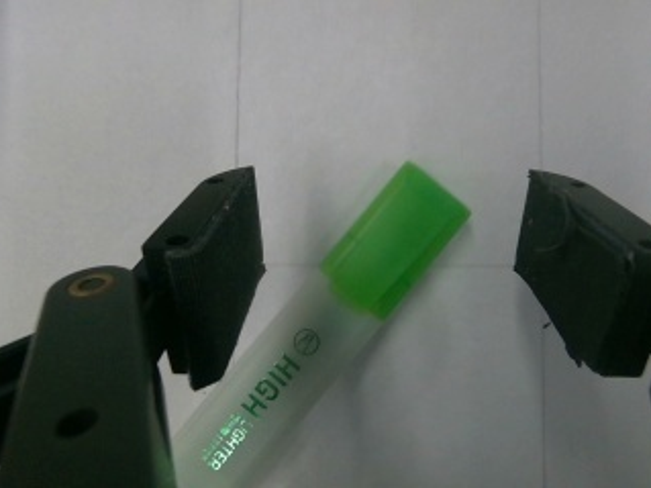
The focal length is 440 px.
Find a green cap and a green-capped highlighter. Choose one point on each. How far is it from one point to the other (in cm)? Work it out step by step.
Green cap: at (396, 239), depth ≈ 12.1 cm
Green-capped highlighter: at (337, 313), depth ≈ 12.0 cm
Difference across the image ≈ 2.6 cm
Depth difference = 12.1 - 12.0 = 0.1 cm
Total distance = √(difference across the image² + depth difference²) = √(2.6² + 0.1²) = 2.6 cm
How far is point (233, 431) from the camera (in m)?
0.120
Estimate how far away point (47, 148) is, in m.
0.140
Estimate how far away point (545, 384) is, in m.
0.130
